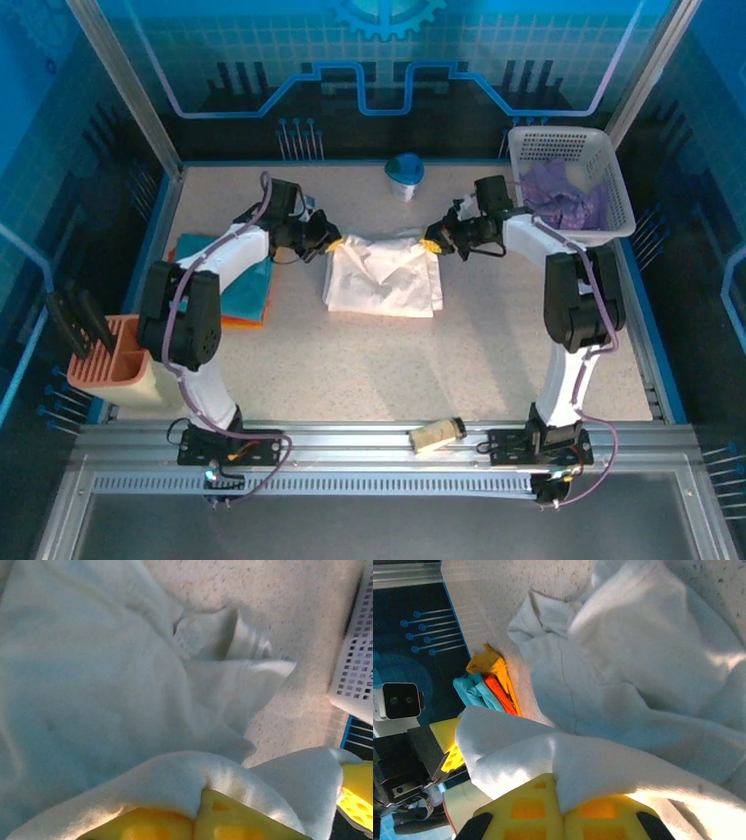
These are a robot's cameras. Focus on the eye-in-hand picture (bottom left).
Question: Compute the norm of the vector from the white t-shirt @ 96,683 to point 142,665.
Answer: 3.5 cm or so.

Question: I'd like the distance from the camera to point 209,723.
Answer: 25.8 cm or so.

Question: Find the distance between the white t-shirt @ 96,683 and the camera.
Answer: The camera is 18.0 cm from the white t-shirt @ 96,683.

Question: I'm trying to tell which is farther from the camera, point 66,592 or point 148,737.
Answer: Point 148,737 is farther.

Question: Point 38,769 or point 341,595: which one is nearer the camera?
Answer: Looks like point 38,769.

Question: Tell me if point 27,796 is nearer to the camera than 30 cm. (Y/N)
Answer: Y

